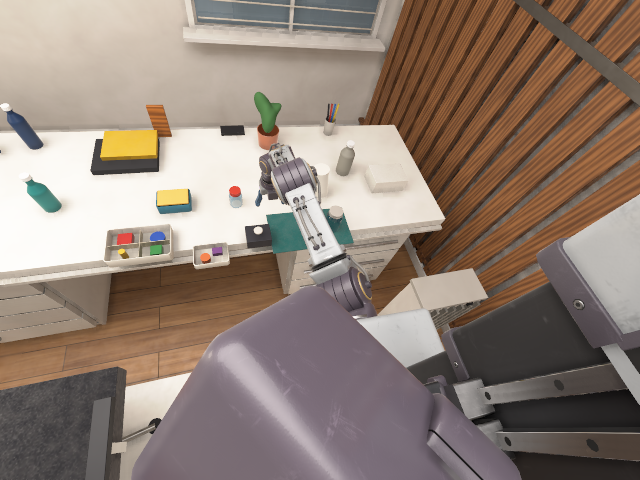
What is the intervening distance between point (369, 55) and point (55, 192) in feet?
7.29

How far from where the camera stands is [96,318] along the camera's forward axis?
62.70 inches

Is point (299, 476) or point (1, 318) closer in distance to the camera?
point (299, 476)

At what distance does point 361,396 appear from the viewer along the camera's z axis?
10.1cm

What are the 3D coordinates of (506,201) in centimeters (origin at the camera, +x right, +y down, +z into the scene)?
(87.7, -18.1, 142.1)

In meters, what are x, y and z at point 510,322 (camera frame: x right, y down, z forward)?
(0.124, 0.054, 0.196)

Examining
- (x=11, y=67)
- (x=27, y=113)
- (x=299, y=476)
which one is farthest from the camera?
(x=27, y=113)

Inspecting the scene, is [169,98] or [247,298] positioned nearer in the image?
[247,298]

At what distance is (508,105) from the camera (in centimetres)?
140.9

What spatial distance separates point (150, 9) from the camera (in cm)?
178.8

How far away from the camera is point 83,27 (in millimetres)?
1784

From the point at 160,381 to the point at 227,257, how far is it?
2.809ft

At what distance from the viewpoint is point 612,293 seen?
13.1 cm

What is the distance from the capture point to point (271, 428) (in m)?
0.08

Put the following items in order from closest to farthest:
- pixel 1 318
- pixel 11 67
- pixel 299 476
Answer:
pixel 299 476 < pixel 1 318 < pixel 11 67

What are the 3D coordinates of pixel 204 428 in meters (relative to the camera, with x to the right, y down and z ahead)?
(-0.036, 0.059, 0.094)

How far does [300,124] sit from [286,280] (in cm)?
161.4

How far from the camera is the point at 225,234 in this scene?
126.4cm

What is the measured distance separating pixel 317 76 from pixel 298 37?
1.201 ft

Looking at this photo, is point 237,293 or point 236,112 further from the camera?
point 236,112

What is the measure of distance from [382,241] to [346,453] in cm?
151.8

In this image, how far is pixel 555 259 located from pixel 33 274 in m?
1.50

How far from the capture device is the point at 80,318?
148.4 cm
